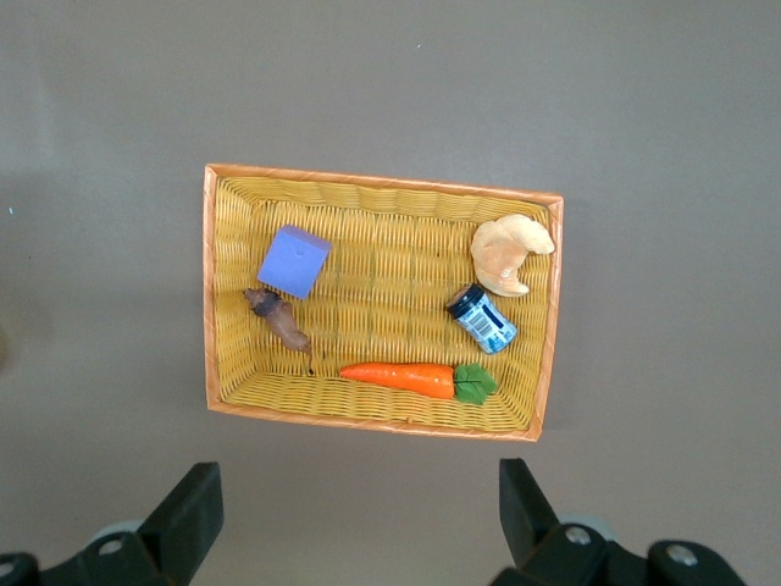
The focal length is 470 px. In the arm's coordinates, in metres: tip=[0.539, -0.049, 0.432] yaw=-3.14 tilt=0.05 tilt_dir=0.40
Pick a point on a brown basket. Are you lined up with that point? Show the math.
Brown basket: at (399, 235)
Spot straight below the gripper: (397, 297)
Offset right in the image ≈ 0.003 m
Offset up in the image ≈ 0.076 m
Image right, in the arm's axes = (cos(yaw), sin(yaw)) = (cos(-3.14), sin(-3.14)) = (-1.000, -0.002)
Image up, in the arm's axes = (-sin(yaw), cos(yaw)) = (0.002, -1.000)
Move = offset right × image right + offset up × image up = 0.003 × (-1.000, -0.002) + 0.076 × (0.002, -1.000) = (-0.003, -0.076) m
Goal = tip + move = (0.539, -0.049) + (-0.003, -0.076) = (0.536, -0.125) m
Length of the move = √((-0.003)² + (-0.076)²) = 0.076 m
Lined up (within 0.02 m)? 0.076 ≥ 0.02, so no
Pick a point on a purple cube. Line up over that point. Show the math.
Purple cube: at (294, 261)
Spot straight below the gripper: (397, 297)
Offset right in the image ≈ -0.111 m
Offset up in the image ≈ 0.048 m
Image right, in the arm's axes = (cos(yaw), sin(yaw)) = (cos(-3.14), sin(-3.14)) = (-1.000, -0.002)
Image up, in the arm's axes = (-sin(yaw), cos(yaw)) = (0.002, -1.000)
Move = offset right × image right + offset up × image up = -0.111 × (-1.000, -0.002) + 0.048 × (0.002, -1.000) = (0.111, -0.048) m
Goal = tip + move = (0.539, -0.049) + (0.111, -0.048) = (0.650, -0.097) m
Length of the move = √(0.111² + (-0.048)²) = 0.121 m
Already lined up (within 0.02 m)? 0.121 ≥ 0.02, so no
